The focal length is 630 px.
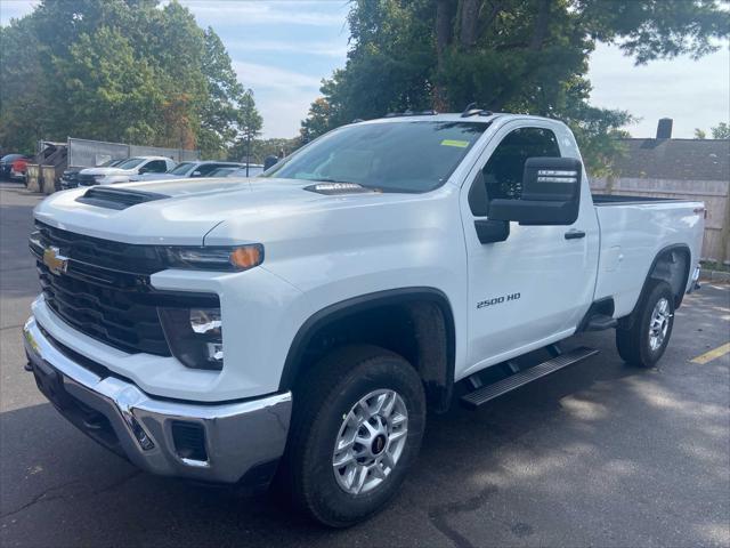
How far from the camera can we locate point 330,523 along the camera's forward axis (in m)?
2.98

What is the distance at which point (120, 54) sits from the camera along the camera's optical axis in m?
38.3

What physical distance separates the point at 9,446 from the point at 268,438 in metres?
2.22

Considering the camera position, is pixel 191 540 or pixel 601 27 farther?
pixel 601 27

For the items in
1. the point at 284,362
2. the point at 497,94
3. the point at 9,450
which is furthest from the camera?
the point at 497,94

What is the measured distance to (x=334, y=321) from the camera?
285 cm

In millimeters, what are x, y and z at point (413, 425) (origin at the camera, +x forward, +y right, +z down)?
(3289, 253, 787)

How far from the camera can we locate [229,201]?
2.89 m

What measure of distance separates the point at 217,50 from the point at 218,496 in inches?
2420

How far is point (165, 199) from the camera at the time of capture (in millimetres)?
2912

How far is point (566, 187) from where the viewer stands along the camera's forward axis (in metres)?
3.16

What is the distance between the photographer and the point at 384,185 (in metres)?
3.67

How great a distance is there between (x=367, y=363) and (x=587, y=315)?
2413 millimetres

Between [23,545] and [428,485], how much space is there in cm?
205

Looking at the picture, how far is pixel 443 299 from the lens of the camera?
3246 mm

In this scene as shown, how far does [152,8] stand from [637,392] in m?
50.1

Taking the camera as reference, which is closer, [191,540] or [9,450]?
[191,540]

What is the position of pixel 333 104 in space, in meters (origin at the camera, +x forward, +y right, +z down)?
(16.08, -0.80, -4.31)

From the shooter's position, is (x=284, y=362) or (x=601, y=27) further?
(x=601, y=27)

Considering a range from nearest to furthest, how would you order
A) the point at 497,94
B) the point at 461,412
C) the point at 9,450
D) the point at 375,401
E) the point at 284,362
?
the point at 284,362
the point at 375,401
the point at 9,450
the point at 461,412
the point at 497,94

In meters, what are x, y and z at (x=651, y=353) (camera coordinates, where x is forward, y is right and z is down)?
(5.83, 2.65, 0.73)

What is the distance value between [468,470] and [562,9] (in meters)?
12.2

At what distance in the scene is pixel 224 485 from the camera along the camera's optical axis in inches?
101
